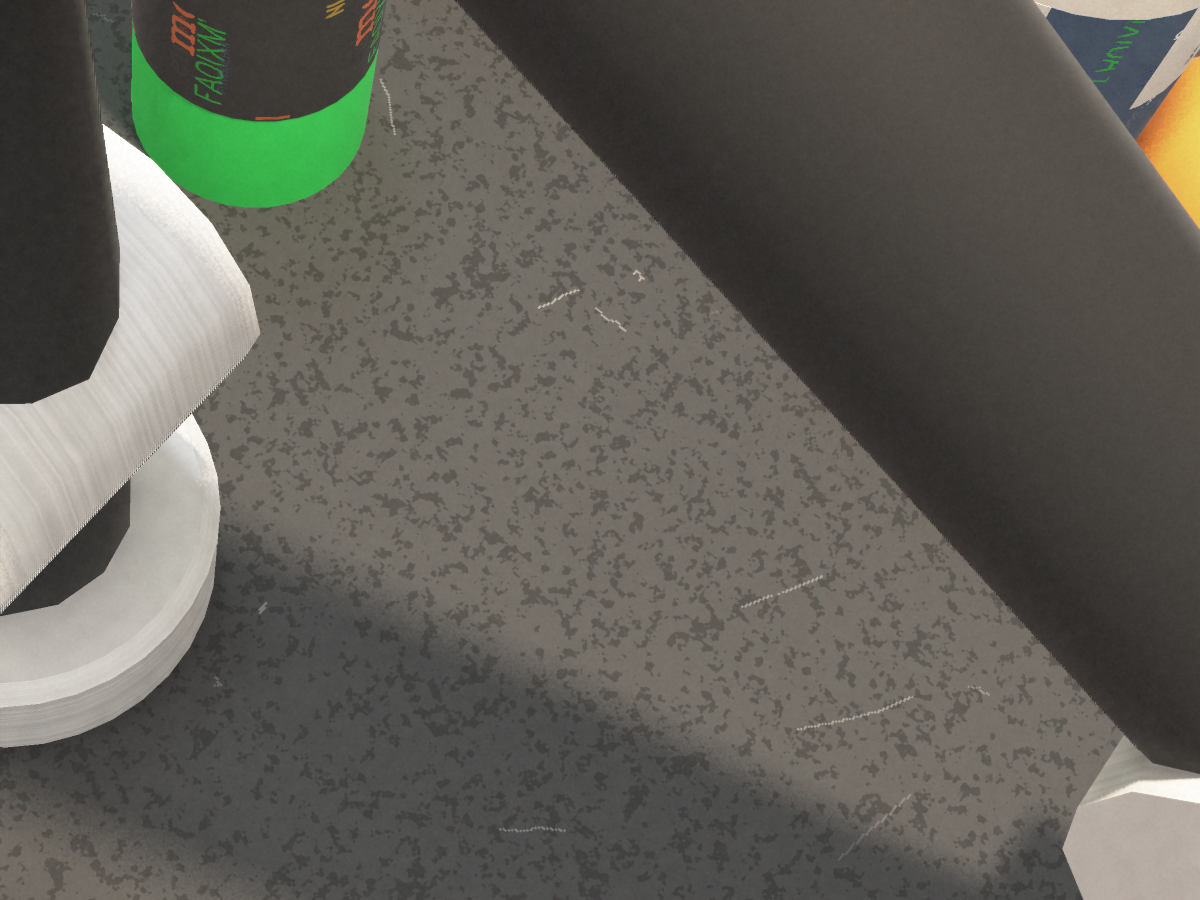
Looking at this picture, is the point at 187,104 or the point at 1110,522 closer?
the point at 1110,522

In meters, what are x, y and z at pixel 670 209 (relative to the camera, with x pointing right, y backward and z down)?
(0.009, -0.290, -0.029)

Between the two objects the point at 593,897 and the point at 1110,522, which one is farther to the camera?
the point at 593,897

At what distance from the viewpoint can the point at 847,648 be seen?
0.579 metres

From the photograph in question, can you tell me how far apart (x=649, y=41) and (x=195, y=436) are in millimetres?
290

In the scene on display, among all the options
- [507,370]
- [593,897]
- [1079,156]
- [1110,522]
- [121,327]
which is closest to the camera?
[1079,156]

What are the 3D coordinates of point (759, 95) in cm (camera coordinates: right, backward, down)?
(1.8, -27.1, -4.0)

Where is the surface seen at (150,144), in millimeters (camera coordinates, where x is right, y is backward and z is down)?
(-113, -598, -77)

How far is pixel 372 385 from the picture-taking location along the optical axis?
0.587m

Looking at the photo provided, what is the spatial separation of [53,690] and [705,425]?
18.0 centimetres

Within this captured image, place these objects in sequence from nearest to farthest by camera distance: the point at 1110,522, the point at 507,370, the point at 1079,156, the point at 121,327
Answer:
1. the point at 1079,156
2. the point at 1110,522
3. the point at 121,327
4. the point at 507,370

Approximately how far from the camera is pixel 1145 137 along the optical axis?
598mm

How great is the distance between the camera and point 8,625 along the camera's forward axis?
508mm

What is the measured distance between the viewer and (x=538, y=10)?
10.47 inches

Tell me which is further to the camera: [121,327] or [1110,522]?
[121,327]

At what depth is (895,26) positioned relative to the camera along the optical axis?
0.893 feet

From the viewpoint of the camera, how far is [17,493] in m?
0.429

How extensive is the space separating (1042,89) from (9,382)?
20.7 centimetres

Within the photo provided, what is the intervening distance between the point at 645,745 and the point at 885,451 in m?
0.254

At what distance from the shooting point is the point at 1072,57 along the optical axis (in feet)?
0.994

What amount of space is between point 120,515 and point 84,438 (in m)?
0.071

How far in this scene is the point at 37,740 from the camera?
1.730ft

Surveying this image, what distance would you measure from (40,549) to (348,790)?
0.125 metres
